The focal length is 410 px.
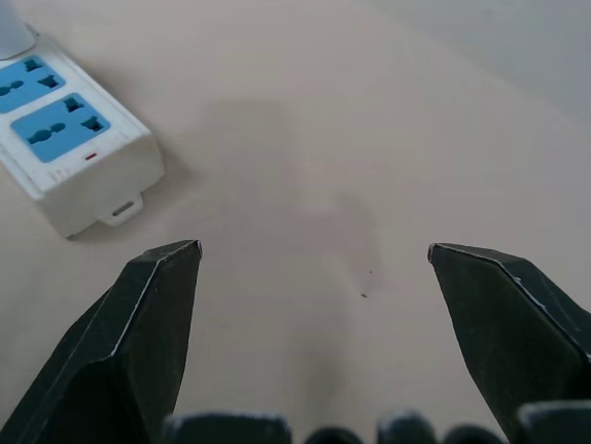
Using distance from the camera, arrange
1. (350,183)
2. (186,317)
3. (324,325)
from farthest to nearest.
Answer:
(350,183) > (324,325) > (186,317)

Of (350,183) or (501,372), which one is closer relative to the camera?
(501,372)

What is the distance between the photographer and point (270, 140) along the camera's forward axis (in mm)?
237

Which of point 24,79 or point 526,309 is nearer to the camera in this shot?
point 526,309

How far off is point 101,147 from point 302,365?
0.426 feet

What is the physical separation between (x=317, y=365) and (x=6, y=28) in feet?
0.746

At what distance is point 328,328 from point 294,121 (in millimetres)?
131

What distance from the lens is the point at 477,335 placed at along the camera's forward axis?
8.4cm

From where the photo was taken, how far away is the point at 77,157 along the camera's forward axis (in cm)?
17.7

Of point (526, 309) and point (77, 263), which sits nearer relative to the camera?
point (526, 309)

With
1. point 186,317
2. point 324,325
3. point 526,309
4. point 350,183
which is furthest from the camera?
point 350,183

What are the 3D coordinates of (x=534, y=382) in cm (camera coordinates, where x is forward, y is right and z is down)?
(6.8, 3.9, 2.6)

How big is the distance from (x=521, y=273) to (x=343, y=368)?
10.2 cm

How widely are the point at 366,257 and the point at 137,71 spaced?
189 millimetres

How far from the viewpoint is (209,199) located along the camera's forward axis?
0.693 feet

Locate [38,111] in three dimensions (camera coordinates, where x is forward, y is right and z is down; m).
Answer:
(0.190, -0.125, -0.054)

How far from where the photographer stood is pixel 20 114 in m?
0.188

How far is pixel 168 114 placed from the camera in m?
0.240

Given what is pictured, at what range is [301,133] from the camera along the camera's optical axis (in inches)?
9.54

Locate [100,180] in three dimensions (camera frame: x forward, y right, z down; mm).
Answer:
(183, -90, -19)

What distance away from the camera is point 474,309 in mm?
85

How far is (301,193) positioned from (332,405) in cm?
10.6

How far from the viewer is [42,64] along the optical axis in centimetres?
21.0
